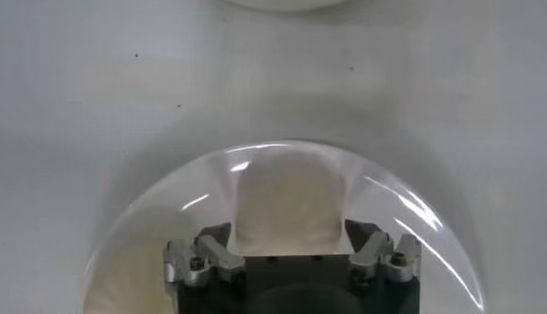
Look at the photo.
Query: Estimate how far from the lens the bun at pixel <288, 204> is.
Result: Depth: 25.0 cm.
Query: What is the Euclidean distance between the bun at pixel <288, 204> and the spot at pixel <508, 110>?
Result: About 21.6 cm, straight-line.
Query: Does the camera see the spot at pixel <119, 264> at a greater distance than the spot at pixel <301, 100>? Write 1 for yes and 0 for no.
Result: 0
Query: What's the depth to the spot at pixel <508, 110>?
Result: Somewhere near 27.1 cm.
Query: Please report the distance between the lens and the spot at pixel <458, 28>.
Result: Roughly 28.0 cm.
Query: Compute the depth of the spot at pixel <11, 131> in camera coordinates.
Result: Around 27.3 cm.
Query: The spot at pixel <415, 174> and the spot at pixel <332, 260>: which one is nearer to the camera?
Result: The spot at pixel <332, 260>.
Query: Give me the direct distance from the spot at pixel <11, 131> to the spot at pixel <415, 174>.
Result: Looks like 35.5 cm.
